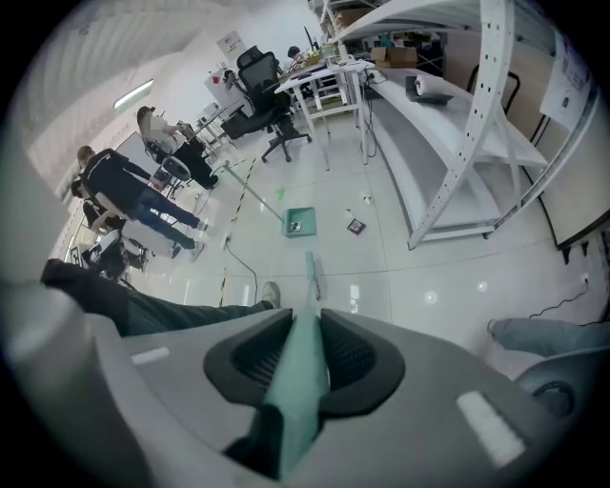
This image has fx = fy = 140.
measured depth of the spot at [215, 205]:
6 ft
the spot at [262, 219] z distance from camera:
4 ft
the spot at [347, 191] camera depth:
4 ft
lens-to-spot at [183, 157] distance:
5 ft
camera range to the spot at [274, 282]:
3 ft
